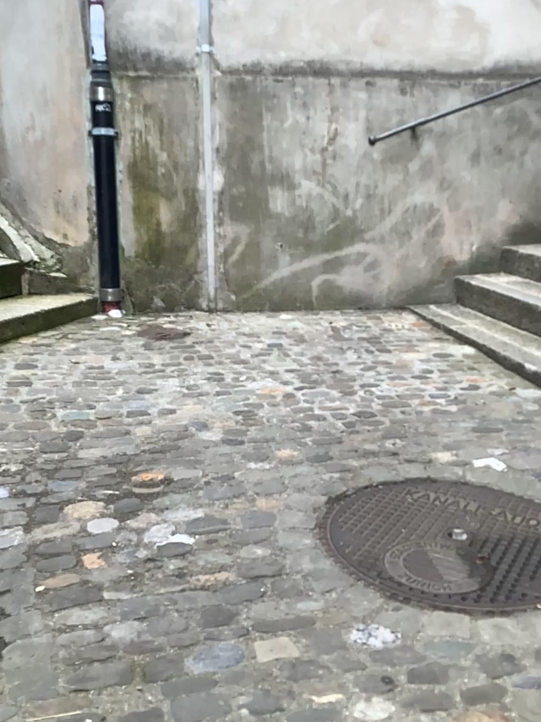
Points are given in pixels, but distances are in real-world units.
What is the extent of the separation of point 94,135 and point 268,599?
10.6 feet

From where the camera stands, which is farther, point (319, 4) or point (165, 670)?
point (319, 4)

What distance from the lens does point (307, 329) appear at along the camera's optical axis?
14.1ft

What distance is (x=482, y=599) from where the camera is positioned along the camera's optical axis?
1916mm

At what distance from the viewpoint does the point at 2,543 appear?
219 cm

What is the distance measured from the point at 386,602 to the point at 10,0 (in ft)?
12.6

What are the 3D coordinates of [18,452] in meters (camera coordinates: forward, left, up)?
(2.73, 0.81, -0.29)

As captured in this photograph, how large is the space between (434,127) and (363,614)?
3.55m

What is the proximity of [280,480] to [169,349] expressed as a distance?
1490 millimetres

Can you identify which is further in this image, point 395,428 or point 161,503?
point 395,428

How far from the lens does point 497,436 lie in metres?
2.91

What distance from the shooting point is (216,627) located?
182 cm

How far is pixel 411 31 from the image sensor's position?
4696 mm

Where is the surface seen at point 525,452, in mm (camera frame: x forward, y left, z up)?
(2767, -848, -303)

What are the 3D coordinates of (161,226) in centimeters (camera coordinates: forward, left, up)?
(460, 60, 74)

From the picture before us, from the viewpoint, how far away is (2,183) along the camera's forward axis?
463 cm

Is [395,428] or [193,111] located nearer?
[395,428]

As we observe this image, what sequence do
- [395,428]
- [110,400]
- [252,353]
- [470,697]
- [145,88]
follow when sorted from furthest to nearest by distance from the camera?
1. [145,88]
2. [252,353]
3. [110,400]
4. [395,428]
5. [470,697]

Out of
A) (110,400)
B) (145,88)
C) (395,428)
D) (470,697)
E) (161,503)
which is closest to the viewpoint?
(470,697)

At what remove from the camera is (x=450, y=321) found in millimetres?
4330

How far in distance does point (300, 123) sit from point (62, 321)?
5.61 feet

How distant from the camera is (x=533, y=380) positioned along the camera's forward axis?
3420 millimetres

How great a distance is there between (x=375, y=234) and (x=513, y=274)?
0.82 m
